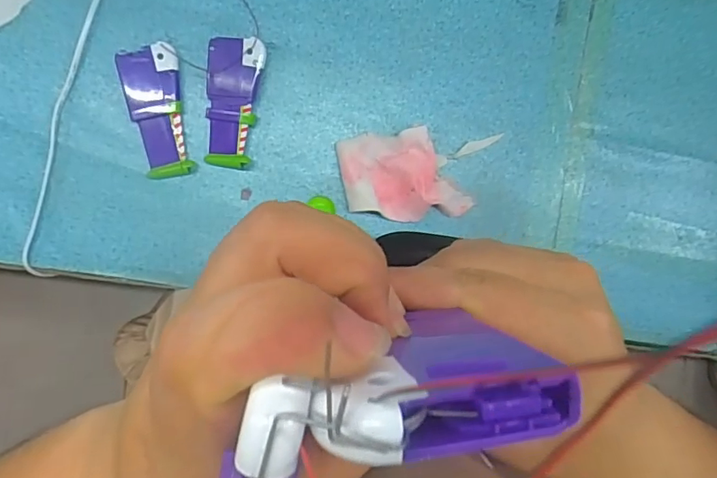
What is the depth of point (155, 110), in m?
0.462
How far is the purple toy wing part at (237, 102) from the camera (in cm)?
47.6
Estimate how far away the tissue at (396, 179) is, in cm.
50.2
